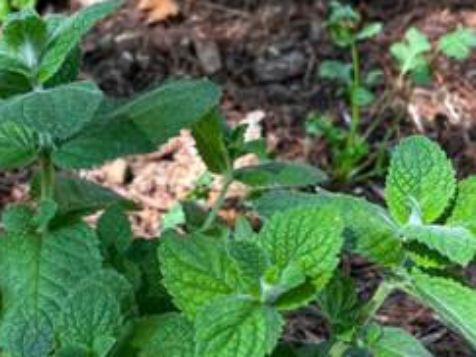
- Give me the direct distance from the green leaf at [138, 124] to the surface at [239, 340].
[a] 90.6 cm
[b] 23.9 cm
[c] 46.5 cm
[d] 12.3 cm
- d
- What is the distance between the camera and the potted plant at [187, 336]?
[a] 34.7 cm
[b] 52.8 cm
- b
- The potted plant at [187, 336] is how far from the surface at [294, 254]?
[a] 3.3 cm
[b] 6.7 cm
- b
